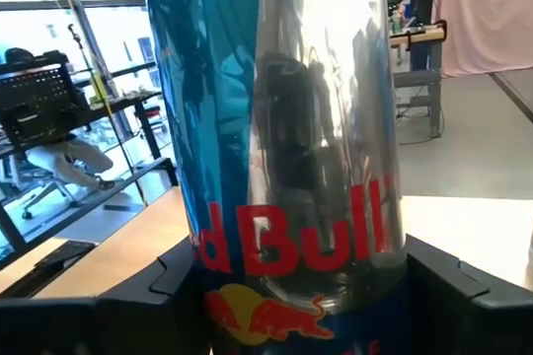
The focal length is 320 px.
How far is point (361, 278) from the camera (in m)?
0.063
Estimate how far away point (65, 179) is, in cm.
262.5
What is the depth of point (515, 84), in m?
3.474
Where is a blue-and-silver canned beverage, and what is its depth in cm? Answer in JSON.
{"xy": [274, 64], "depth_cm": 5.7}
